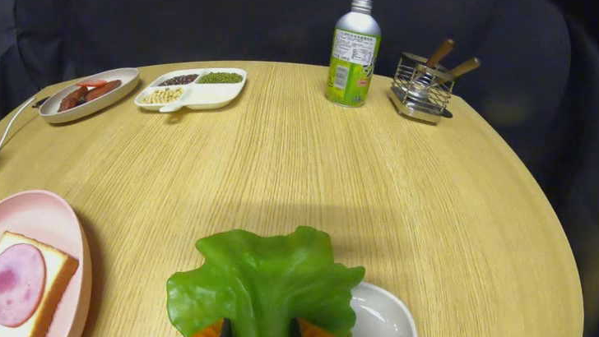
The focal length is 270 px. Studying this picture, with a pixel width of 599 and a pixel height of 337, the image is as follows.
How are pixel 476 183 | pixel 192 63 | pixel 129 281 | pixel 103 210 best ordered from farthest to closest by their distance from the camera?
pixel 192 63 > pixel 476 183 > pixel 103 210 > pixel 129 281

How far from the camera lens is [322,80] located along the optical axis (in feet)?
1.471

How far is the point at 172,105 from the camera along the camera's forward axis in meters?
0.324

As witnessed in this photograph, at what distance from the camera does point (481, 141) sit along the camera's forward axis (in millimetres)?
364

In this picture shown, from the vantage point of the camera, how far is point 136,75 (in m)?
0.392

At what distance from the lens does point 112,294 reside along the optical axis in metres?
0.139

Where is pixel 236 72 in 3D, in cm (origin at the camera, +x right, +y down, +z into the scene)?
(-10.2, -19.6, 43.8)

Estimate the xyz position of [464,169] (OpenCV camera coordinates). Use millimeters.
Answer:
(212, -9, 302)

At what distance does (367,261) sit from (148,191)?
206 millimetres

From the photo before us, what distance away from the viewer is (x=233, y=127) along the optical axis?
0.312m

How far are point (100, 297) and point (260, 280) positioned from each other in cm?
12.9

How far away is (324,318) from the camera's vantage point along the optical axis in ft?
0.410

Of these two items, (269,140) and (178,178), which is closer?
(178,178)

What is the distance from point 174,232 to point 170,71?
1.438 ft

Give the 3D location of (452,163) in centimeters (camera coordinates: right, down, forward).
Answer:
(19.4, -1.7, 30.6)

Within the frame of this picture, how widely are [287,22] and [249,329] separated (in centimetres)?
65.0

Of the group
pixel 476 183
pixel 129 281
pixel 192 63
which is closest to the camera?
pixel 129 281

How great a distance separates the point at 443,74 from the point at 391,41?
311 mm

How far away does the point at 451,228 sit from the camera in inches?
8.86

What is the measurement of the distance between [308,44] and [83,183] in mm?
558

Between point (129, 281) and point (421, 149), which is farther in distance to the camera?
point (421, 149)

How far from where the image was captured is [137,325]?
126mm

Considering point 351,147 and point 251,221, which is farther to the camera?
point 351,147
